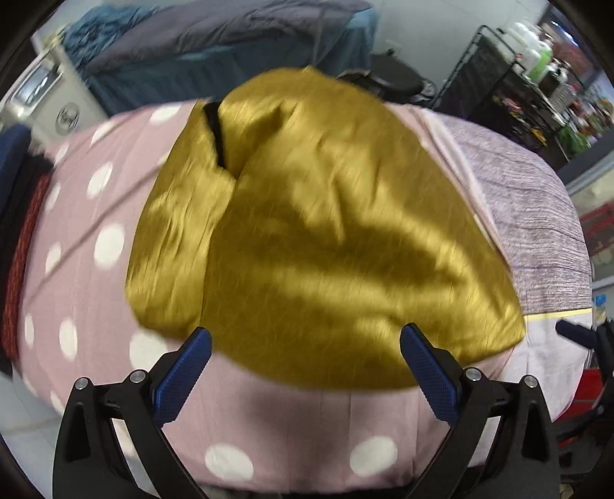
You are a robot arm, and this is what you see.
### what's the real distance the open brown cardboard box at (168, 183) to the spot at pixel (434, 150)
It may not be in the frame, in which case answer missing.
missing

